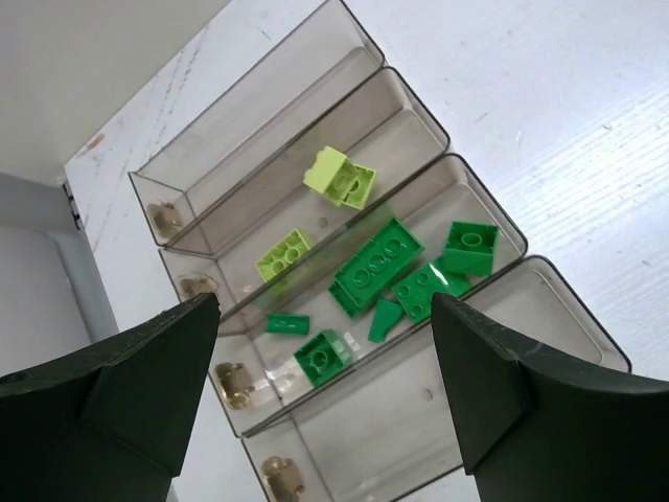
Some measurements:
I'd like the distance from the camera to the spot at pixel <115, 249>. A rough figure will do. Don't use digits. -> forty-four centimetres
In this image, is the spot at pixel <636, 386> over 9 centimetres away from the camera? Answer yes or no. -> no
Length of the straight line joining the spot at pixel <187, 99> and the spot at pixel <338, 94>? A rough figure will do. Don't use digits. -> seventeen centimetres
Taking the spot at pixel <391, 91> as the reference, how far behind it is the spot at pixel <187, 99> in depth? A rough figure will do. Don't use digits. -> twelve centimetres
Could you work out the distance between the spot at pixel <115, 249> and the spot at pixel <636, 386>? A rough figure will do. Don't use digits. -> forty-seven centimetres
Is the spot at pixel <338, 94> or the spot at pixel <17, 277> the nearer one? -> the spot at pixel <338, 94>
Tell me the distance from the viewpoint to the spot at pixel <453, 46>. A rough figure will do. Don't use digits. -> thirty-two centimetres
